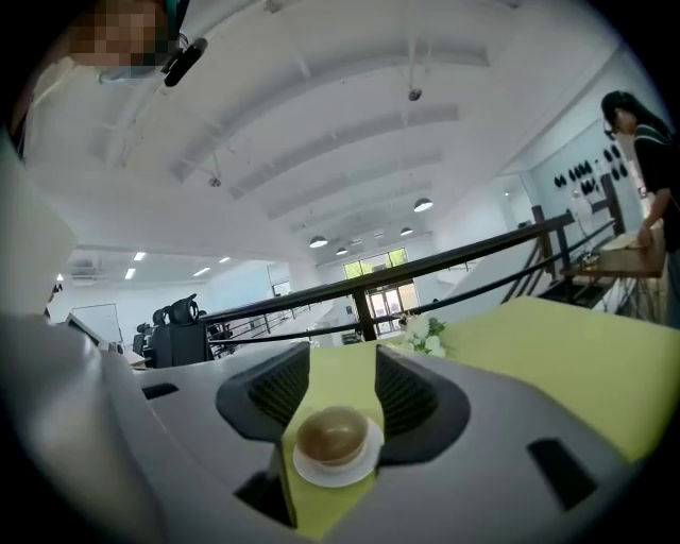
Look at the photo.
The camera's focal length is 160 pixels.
point (333, 129) distance from lens: 2.43 m
depth offset point (318, 203) relative to point (215, 231): 1.52 m
more distant of point (231, 171) / point (267, 197): point (267, 197)
point (307, 225) z-depth: 5.49 m
point (252, 191) depth estimate: 3.47 m
